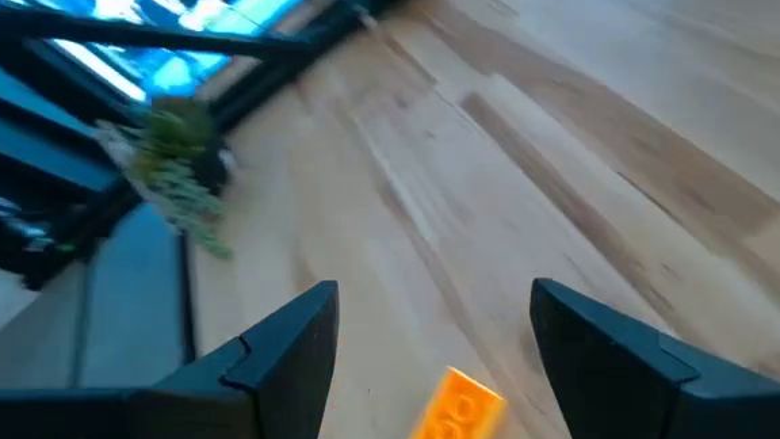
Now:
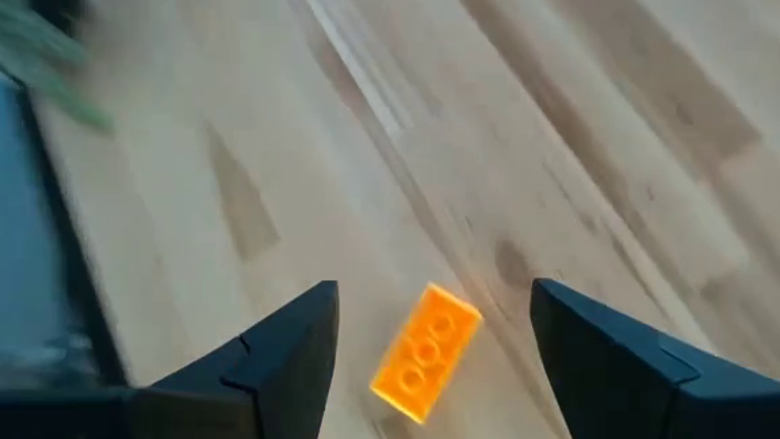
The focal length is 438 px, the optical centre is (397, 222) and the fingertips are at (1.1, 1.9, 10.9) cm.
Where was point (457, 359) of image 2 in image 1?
out of view
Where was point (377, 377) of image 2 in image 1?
out of view
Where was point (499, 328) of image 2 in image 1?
[524, 413]
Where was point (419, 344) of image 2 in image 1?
[441, 427]
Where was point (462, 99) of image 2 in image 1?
[491, 211]
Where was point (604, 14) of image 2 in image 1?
[613, 129]
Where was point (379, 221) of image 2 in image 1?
[415, 314]
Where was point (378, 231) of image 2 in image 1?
[413, 323]
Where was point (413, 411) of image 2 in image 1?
out of view
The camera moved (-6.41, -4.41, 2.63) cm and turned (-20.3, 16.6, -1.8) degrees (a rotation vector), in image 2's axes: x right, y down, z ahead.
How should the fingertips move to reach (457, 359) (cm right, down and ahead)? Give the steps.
Match in image 1: out of view, so can't triangulate
Depth ≈ 24.8 cm
Right of the camera = (x - centre x) × depth / focal length = (457 - 397) × 24.8 / 438 = 3.4 cm
Down from the camera = (y - centre y) × depth / focal length = (359 - 222) × 24.8 / 438 = 7.8 cm
From the fingertips = (right, down, depth) - fingertips = (3.4, 7.8, 24.8) - (1.1, 1.9, 10.9) = (2.3, 5.9, 13.9) cm
Would the fingertips close on that exact spot? no
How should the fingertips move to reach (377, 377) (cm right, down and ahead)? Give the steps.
Match in image 1: out of view, so can't triangulate
Depth ≈ 23.4 cm
Right of the camera = (x - centre x) × depth / focal length = (377 - 397) × 23.4 / 438 = -1.1 cm
Down from the camera = (y - centre y) × depth / focal length = (377 - 222) × 23.4 / 438 = 8.3 cm
From the fingertips = (right, down, depth) - fingertips = (-1.1, 8.3, 23.4) - (1.1, 1.9, 10.9) = (-2.2, 6.4, 12.5) cm
Would the fingertips close on that exact spot? no
